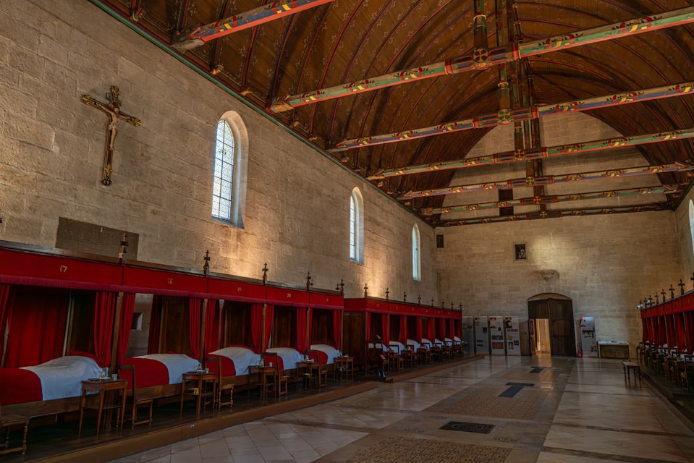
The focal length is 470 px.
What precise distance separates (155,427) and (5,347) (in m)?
2.10

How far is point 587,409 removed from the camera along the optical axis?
791 centimetres

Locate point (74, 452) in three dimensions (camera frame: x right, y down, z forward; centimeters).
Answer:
(-262, 213, 453)

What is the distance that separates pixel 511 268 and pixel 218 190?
16.7 metres

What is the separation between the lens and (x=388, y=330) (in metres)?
14.0

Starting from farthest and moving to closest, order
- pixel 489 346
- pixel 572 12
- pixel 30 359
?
pixel 489 346
pixel 572 12
pixel 30 359

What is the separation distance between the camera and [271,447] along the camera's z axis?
17.7ft

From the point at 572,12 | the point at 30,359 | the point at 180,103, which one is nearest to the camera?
the point at 30,359

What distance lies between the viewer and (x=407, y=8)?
43.4 ft

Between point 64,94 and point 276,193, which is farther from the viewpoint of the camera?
point 276,193

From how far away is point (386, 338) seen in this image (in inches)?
531

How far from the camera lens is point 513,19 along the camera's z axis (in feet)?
47.3

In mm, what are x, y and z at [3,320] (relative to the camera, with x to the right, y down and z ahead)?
(-3752, 968, 5161)

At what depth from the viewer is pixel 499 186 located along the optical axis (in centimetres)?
1710

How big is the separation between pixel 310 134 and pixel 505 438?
990 centimetres

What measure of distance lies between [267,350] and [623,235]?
725 inches

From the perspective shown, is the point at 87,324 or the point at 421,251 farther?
the point at 421,251

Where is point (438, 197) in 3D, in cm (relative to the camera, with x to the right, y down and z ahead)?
(470, -177, 2413)

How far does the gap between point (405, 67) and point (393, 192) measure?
575 cm

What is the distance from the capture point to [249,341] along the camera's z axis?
9.38m

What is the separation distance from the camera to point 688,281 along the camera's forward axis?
18522mm

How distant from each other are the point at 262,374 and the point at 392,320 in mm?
9191

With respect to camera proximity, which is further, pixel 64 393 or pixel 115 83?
pixel 115 83
